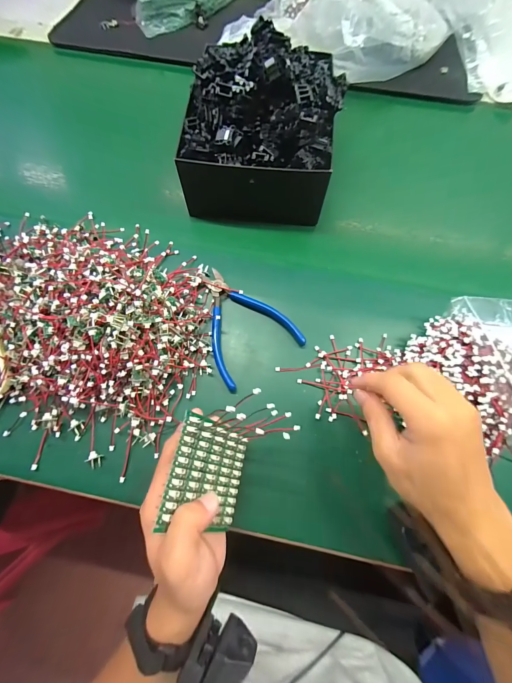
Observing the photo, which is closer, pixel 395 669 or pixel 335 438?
pixel 335 438

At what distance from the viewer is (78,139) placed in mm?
951

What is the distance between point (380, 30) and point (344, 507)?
684 millimetres

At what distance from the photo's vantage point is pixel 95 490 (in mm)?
300

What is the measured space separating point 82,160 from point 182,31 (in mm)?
588

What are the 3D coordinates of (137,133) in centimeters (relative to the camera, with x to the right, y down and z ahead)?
(-39.2, -68.9, 97.7)

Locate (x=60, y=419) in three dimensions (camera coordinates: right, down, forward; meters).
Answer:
(-0.200, 0.080, 0.305)

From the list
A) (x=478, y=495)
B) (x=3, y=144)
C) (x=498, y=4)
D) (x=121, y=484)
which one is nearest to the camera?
(x=478, y=495)

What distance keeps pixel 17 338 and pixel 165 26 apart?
67.3 cm

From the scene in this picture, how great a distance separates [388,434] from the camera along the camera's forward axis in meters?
0.231

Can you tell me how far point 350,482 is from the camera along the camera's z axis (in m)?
0.313

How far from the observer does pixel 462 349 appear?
0.952 feet

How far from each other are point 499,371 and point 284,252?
27.1 centimetres

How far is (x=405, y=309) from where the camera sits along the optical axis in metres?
0.374

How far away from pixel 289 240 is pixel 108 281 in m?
0.234

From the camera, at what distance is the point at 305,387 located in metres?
0.328

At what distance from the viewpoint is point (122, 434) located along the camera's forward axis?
0.309 m

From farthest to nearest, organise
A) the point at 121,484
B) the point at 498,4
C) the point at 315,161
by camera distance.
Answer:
the point at 498,4, the point at 315,161, the point at 121,484

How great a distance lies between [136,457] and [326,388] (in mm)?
211

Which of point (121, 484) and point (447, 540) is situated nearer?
point (447, 540)

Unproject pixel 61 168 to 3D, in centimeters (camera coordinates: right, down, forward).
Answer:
(-64.4, -57.3, 97.7)

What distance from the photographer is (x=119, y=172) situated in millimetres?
1094
